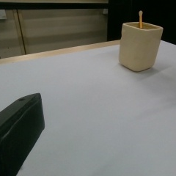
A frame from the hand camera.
Input: Let's figure out how wide the cup at (139, 45) is. Give it in inches. Number only.
Output: 4.0
